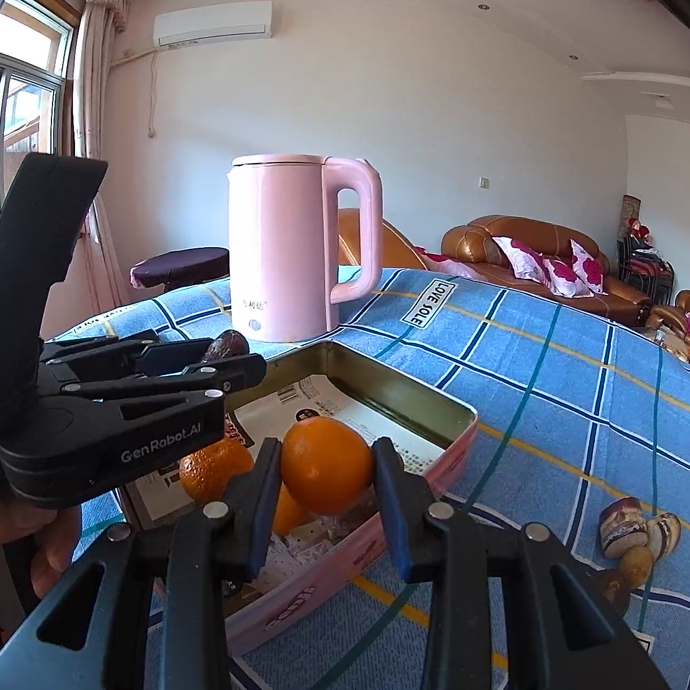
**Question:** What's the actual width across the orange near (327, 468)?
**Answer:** I'd say 3.4 centimetres.

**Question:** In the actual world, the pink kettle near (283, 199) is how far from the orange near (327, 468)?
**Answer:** Best guess: 29.7 centimetres.

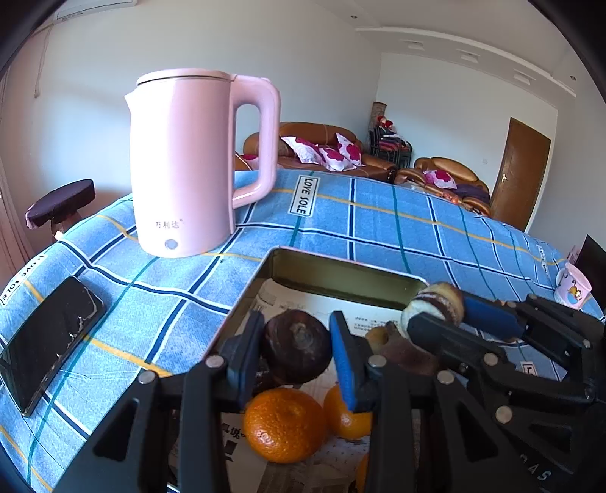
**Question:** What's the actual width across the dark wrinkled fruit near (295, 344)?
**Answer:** I'd say 3.2 centimetres.

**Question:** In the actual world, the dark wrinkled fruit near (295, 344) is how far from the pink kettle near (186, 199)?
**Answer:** Best guess: 20.4 centimetres.

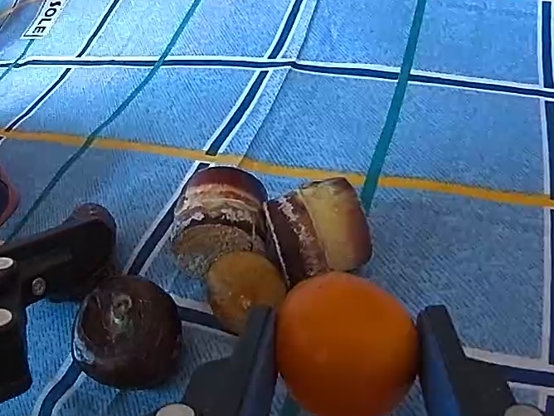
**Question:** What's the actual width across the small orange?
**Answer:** I'd say 3.4 centimetres.

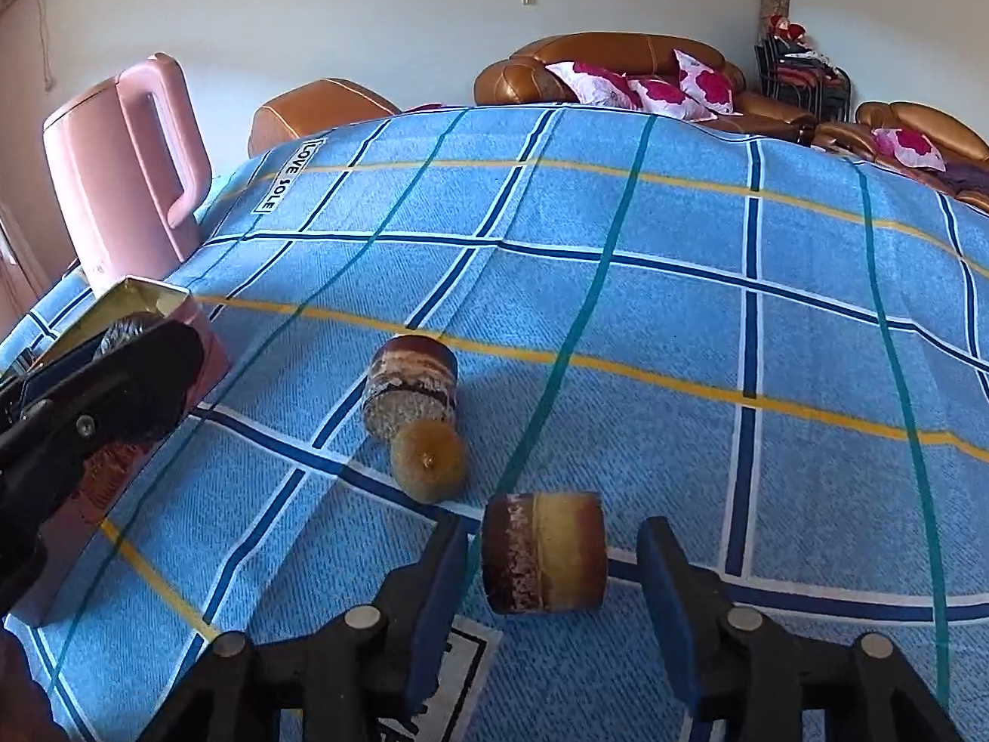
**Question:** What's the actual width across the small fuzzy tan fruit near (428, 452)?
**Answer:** I'd say 2.4 centimetres.

